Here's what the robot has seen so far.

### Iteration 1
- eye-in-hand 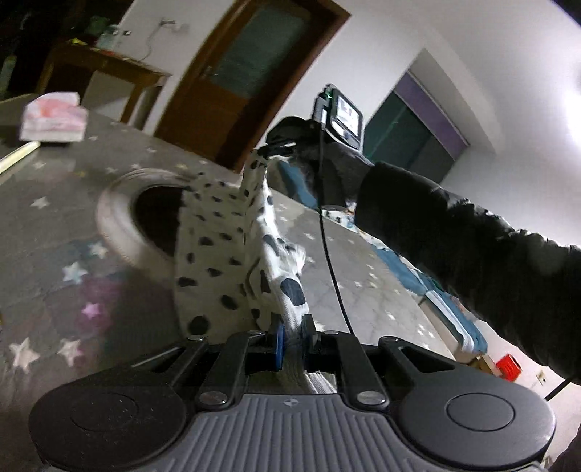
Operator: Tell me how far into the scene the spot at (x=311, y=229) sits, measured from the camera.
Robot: Around 0.68 metres.
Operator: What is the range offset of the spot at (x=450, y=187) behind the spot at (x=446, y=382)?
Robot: Around 3.43 metres.
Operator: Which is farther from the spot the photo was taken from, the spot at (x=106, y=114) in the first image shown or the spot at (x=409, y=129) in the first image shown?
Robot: The spot at (x=409, y=129) in the first image shown.

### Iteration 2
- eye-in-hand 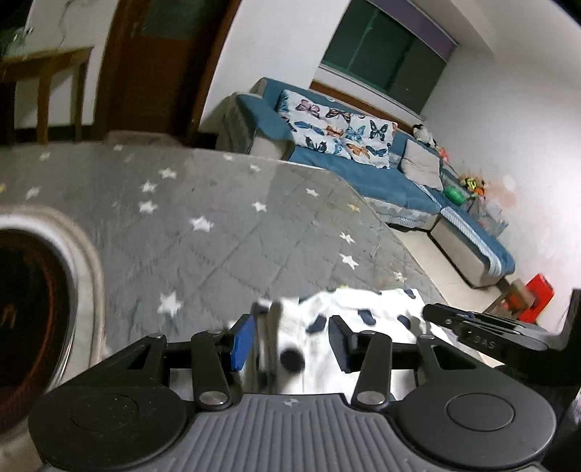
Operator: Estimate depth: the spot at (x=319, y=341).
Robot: Around 0.19 metres.
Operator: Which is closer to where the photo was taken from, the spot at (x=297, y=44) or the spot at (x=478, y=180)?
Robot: The spot at (x=297, y=44).
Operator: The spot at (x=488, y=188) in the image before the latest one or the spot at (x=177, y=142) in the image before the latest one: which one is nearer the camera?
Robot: The spot at (x=177, y=142) in the image before the latest one.
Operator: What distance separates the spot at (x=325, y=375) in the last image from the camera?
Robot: Around 0.17 metres.
